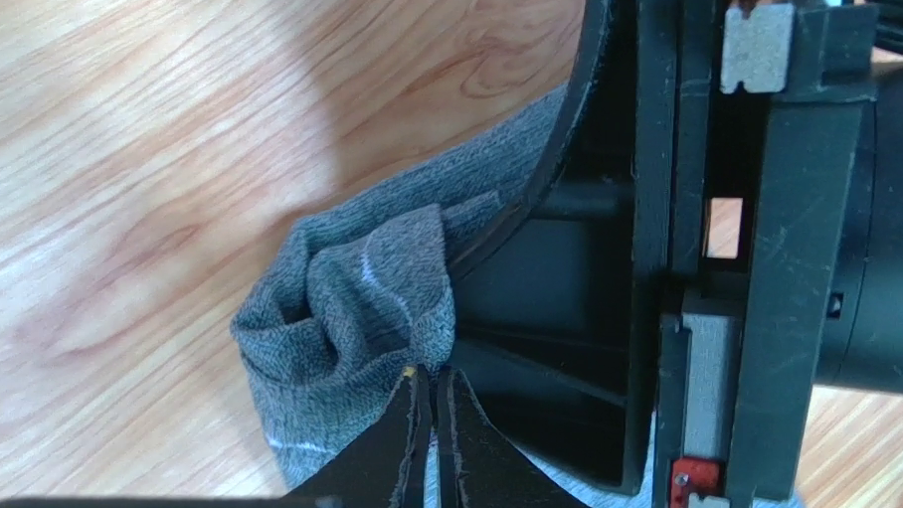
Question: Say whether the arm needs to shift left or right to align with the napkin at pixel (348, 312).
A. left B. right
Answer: A.

